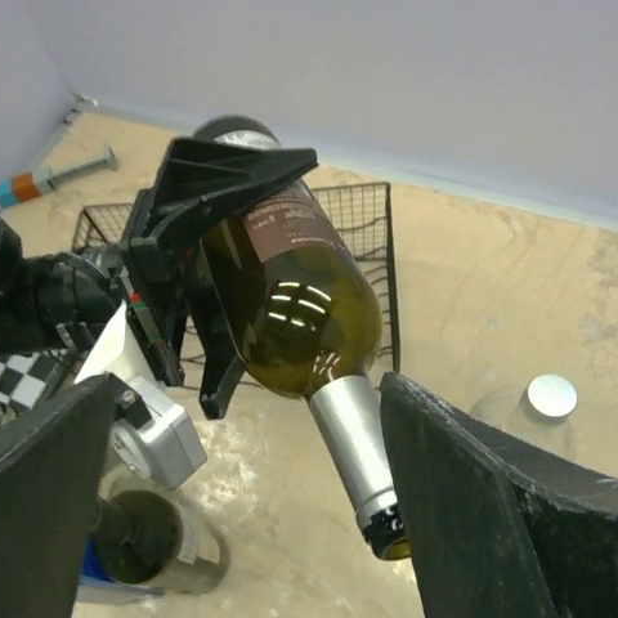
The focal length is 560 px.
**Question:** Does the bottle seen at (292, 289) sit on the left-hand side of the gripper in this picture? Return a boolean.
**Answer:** false

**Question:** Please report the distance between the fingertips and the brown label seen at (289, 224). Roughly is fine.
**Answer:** 6 inches

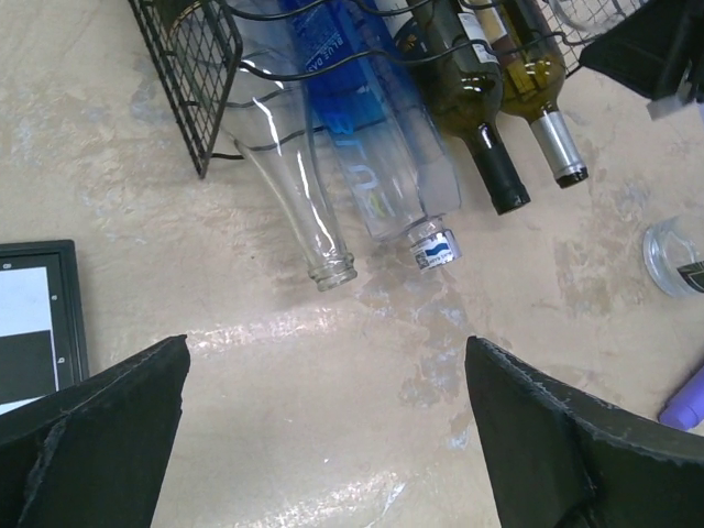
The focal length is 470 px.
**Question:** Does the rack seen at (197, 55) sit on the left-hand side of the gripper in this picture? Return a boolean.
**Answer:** true

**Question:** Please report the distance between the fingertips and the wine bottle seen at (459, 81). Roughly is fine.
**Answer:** 12 inches

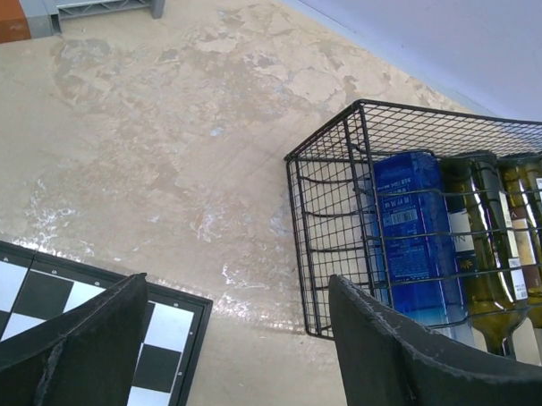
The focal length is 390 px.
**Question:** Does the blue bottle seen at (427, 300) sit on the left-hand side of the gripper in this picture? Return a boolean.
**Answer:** false

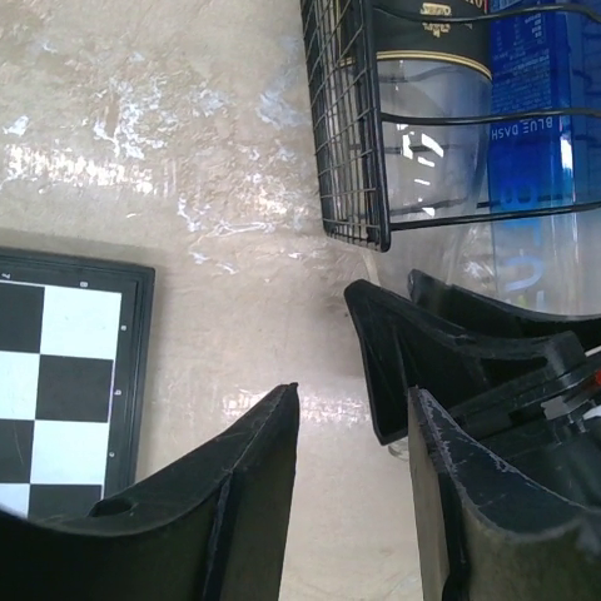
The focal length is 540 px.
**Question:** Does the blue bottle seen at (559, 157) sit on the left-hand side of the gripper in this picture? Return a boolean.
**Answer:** false

